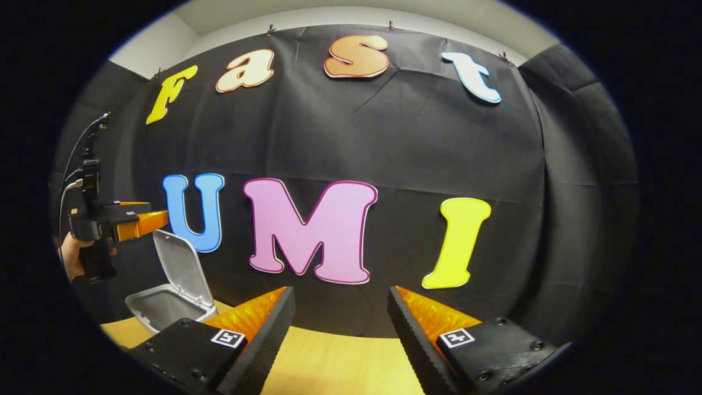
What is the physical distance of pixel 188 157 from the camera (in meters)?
0.50

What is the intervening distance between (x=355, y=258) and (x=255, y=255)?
0.974ft

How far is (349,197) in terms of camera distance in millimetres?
473

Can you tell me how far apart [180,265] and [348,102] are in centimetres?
62.5

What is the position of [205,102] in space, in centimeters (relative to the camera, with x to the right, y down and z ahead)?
(-50.8, -39.9, 48.4)

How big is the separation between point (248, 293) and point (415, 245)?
23.18 inches

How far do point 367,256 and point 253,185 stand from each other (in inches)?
14.75

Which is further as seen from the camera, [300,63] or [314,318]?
[314,318]

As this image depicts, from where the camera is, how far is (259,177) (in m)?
0.49

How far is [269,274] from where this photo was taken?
1.727 feet

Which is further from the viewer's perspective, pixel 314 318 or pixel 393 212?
pixel 314 318

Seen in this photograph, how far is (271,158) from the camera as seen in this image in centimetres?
48.2

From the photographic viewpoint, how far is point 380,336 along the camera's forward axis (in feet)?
1.78

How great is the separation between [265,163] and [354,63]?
0.43m

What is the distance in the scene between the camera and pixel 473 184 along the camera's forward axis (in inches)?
18.08

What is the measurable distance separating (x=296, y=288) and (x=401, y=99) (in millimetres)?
683

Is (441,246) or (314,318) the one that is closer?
(441,246)

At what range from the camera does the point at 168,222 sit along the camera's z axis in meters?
0.52

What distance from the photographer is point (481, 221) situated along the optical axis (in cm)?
46.4

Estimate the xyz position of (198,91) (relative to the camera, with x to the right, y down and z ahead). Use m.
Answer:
(-0.566, -0.472, 0.473)

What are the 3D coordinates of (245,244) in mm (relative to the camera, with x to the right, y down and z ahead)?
(-314, 159, 517)
